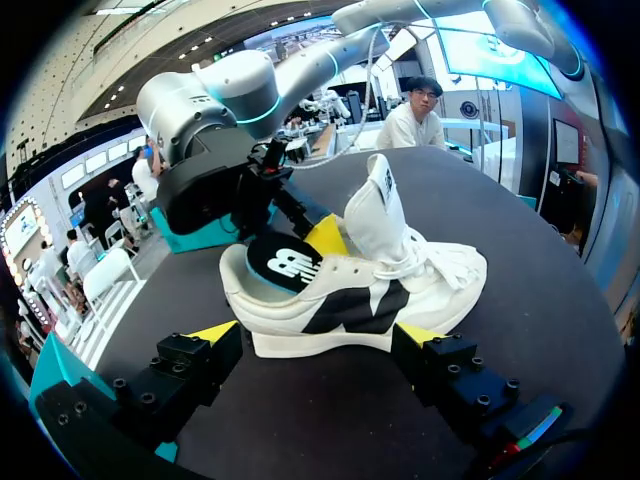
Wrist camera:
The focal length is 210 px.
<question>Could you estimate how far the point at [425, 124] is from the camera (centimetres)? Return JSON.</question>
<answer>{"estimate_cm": 101.2}</answer>
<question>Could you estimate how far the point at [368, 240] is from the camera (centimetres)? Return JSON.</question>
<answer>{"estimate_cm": 15.7}</answer>
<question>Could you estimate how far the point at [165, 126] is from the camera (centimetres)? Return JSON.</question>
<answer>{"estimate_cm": 15.7}</answer>
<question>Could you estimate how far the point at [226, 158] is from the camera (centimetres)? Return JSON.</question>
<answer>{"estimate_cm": 15.4}</answer>
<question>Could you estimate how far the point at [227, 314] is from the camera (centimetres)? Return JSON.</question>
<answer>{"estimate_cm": 28.2}</answer>
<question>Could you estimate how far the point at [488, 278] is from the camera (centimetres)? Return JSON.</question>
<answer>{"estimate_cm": 21.7}</answer>
